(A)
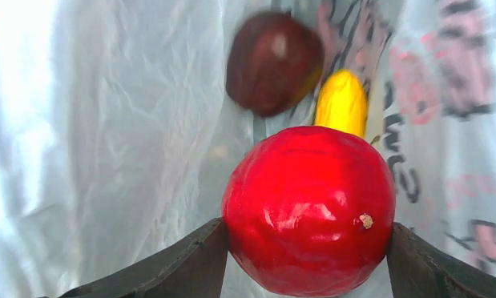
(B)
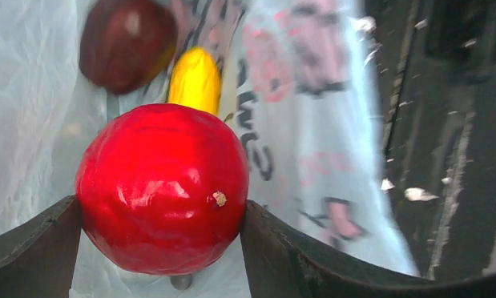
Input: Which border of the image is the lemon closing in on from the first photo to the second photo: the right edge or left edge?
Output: left edge
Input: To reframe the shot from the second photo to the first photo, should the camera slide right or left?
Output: left
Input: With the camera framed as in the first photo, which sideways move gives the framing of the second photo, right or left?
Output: right
